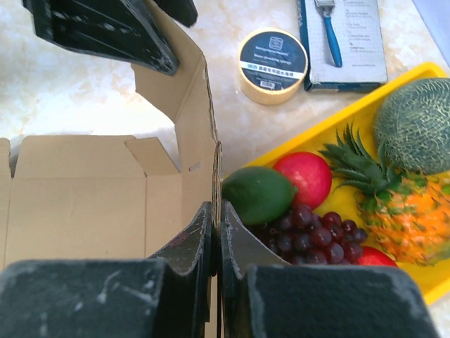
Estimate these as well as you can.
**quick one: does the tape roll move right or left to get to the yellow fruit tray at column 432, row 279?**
right

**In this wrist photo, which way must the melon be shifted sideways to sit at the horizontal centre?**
left

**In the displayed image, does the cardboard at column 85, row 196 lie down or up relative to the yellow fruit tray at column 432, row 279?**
up

